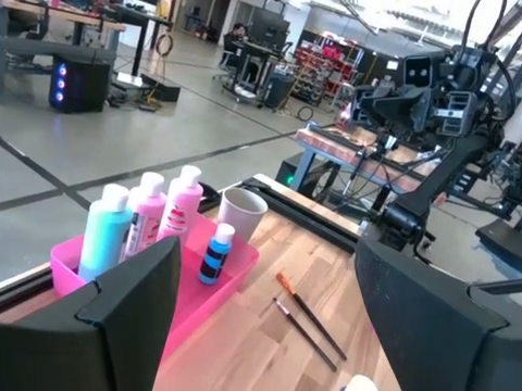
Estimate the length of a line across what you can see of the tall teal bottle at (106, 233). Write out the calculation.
Actual size ≈ 4.4 cm
Edge pixels: (86, 229), (126, 237)
Apparent size = √((126 - 86)² + (237 - 229)²) = 41 px
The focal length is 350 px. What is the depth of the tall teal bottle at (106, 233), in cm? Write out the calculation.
Distance = focal length · actual size / apparent size = 350 · 4.4 / 41 = 37.6 cm
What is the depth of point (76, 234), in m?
1.879
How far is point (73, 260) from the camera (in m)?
0.448
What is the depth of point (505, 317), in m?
0.061
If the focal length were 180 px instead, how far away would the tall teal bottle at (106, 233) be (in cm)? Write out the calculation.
Distance = focal length · actual size / apparent size = 180 · 4.4 / 41 = 19.3 cm
